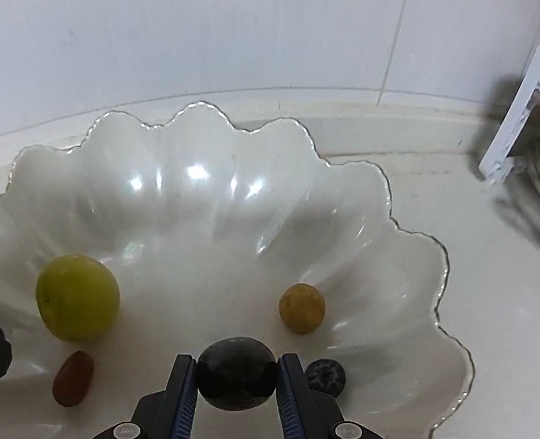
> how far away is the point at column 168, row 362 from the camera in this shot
18 cm.
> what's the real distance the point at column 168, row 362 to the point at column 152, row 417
11 cm.
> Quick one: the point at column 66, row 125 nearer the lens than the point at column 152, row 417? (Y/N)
N.
